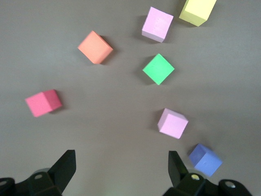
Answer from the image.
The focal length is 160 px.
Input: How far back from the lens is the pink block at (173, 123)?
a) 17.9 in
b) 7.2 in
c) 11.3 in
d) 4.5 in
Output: a) 17.9 in
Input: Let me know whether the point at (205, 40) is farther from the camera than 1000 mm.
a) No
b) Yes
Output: a) No
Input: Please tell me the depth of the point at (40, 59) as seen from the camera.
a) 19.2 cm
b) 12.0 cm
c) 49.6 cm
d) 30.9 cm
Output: c) 49.6 cm
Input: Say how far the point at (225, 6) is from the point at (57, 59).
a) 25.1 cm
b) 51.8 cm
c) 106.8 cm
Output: b) 51.8 cm
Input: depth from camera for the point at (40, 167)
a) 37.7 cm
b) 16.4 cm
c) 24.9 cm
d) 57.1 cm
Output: d) 57.1 cm
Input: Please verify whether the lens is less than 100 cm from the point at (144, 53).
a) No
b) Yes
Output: b) Yes
